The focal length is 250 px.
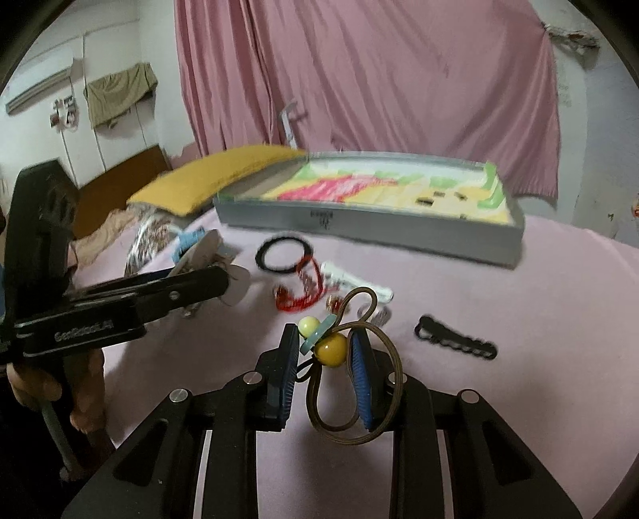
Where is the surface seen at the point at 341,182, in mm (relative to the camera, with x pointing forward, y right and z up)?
(341, 29, 127)

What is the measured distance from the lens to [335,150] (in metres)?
1.326

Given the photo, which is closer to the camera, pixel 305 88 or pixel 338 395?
pixel 338 395

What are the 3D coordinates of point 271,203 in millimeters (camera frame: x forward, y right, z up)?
(239, -50, 67)

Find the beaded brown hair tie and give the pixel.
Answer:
(332,349)

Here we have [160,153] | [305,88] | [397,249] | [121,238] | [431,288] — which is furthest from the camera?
[160,153]

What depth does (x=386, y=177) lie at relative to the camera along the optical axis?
34.0 cm

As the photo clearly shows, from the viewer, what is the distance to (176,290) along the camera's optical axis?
11.0cm

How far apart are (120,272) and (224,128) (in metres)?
1.254

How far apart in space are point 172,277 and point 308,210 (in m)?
0.142

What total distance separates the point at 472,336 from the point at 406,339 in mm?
42

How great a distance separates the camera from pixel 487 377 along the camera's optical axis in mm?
102

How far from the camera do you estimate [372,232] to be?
209 millimetres

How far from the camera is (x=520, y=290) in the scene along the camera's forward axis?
0.457 ft

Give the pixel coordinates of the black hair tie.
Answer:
(284, 256)

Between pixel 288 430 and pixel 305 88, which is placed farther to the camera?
pixel 305 88

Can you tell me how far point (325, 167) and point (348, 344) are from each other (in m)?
0.388

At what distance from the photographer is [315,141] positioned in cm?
133.5

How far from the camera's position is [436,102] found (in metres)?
0.892
